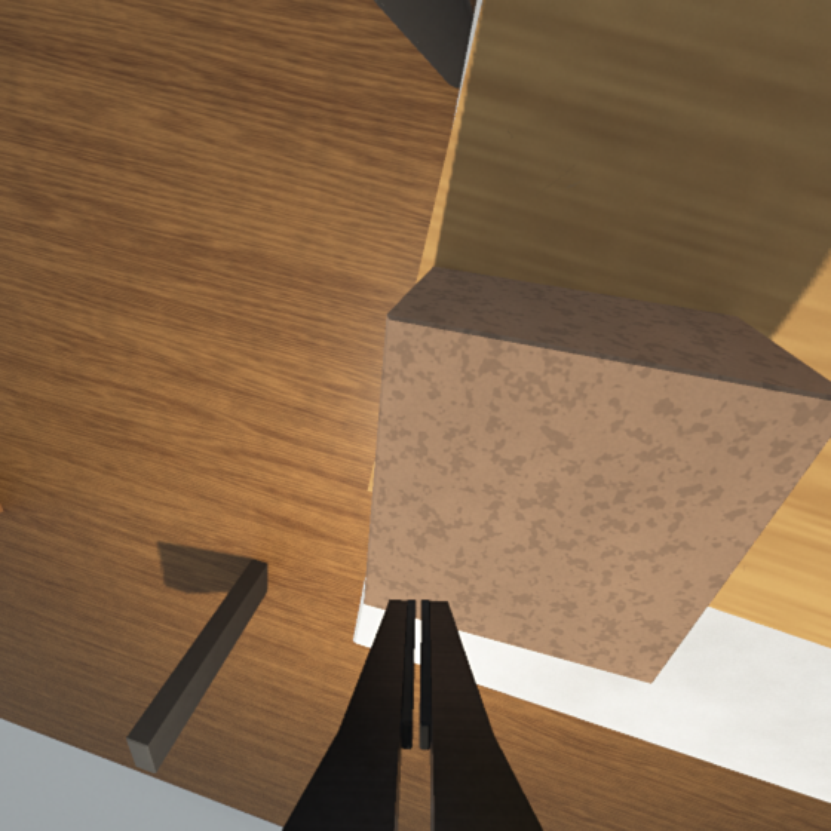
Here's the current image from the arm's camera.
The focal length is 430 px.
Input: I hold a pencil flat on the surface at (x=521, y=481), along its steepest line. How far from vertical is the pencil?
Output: ~90 degrees
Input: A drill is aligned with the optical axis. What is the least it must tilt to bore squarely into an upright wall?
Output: ~58 degrees
